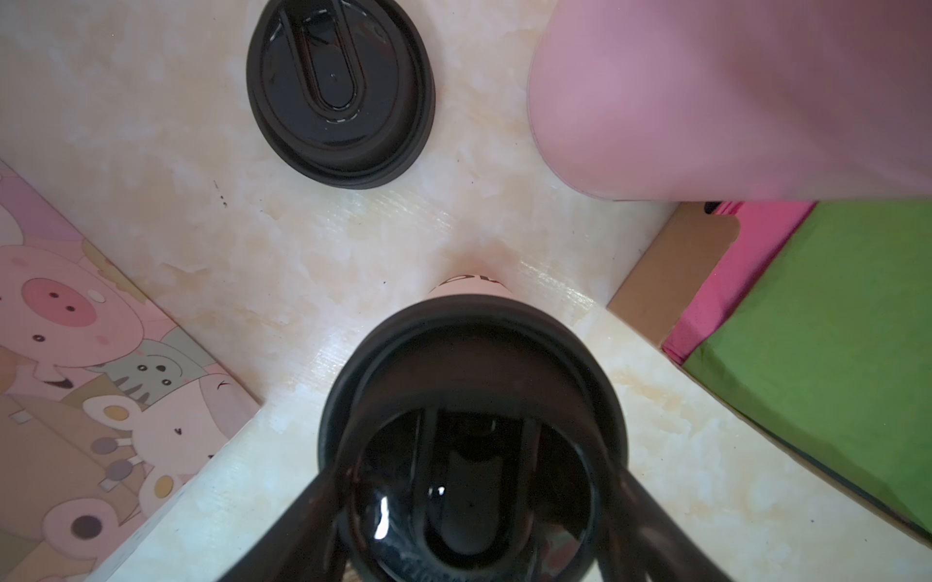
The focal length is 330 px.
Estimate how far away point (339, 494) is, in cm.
7.9
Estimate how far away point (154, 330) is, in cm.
18.6
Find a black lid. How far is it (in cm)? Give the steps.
Location: (338, 67)
Opposite edges: (249, 94), (434, 94)
Size in the image = 434 − 249 = 185 px
True size ≈ 8.5 cm
Depth = focal length × true size ÷ size in the image = 330 × 8.5 ÷ 185 = 15.2 cm
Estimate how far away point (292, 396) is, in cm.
20.8
